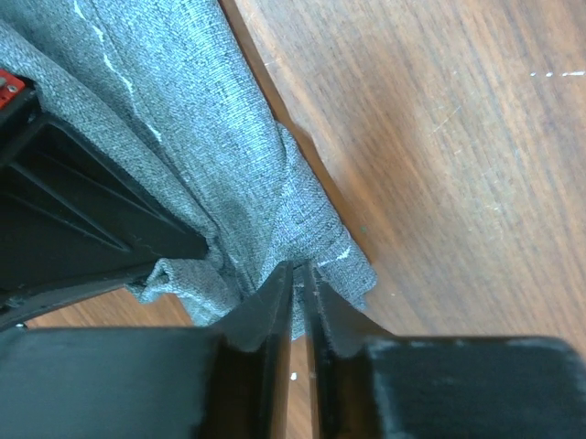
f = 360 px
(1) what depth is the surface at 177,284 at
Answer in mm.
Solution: Estimated at 138 millimeters.
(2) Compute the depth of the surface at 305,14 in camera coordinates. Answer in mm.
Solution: 140 millimeters or so.
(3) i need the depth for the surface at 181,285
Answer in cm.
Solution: That's 13.9 centimeters.
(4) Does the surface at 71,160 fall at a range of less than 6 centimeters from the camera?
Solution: no
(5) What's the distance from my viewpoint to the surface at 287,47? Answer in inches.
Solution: Approximately 5.7 inches.
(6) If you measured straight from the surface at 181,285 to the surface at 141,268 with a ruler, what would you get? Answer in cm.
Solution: Best guess: 1.7 centimeters.
